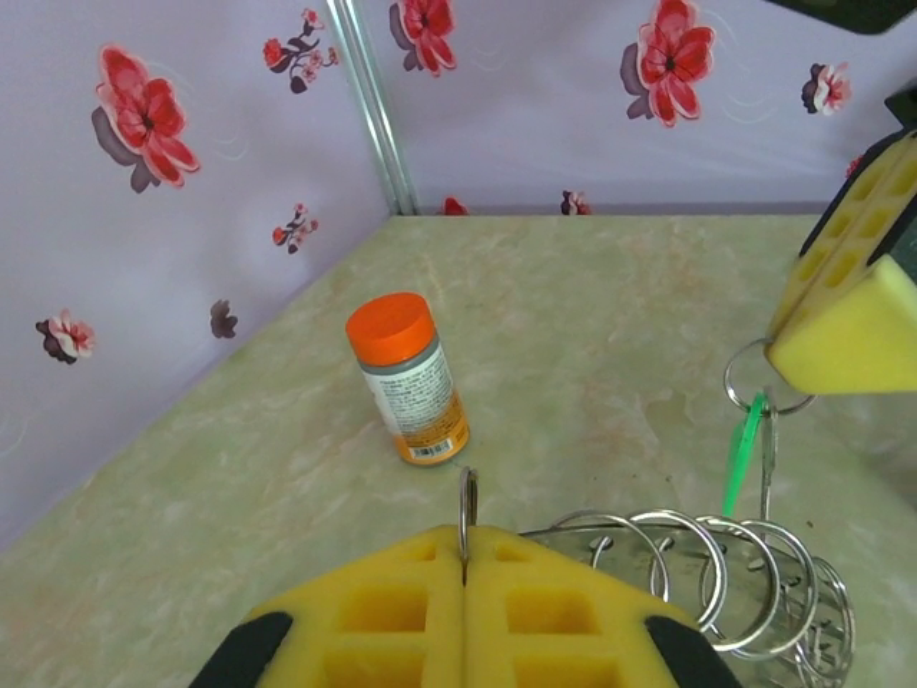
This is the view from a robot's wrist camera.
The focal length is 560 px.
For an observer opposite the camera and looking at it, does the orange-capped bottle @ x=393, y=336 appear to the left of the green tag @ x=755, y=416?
No

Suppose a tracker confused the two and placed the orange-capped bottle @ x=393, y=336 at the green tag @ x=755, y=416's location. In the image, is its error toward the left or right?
Right

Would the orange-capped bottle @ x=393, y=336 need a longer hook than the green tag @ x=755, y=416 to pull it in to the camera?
Yes

